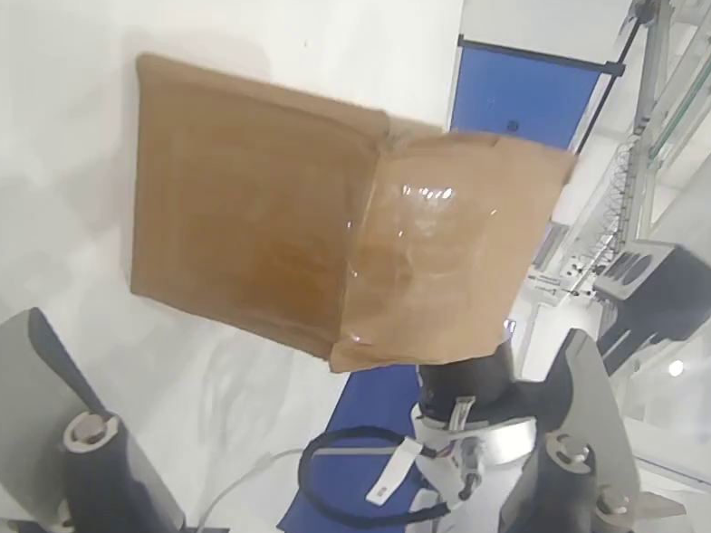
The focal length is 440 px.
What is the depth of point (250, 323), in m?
0.13
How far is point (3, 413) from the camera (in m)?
0.08
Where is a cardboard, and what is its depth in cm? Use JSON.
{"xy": [350, 235], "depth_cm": 11.4}
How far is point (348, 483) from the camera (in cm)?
59.3
